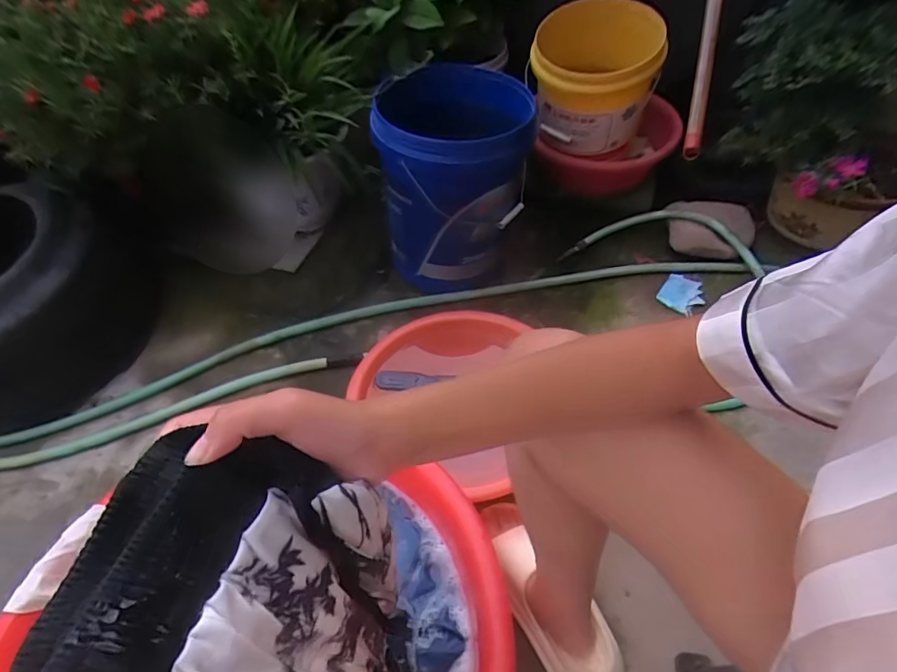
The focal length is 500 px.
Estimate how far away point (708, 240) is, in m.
1.067
